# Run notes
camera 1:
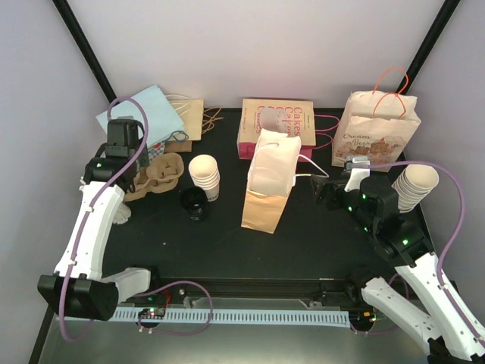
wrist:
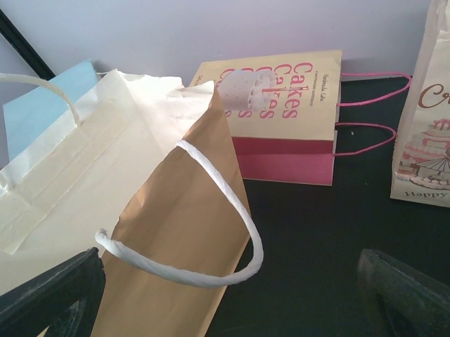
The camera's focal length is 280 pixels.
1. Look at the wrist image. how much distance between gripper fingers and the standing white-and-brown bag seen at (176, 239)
130 mm
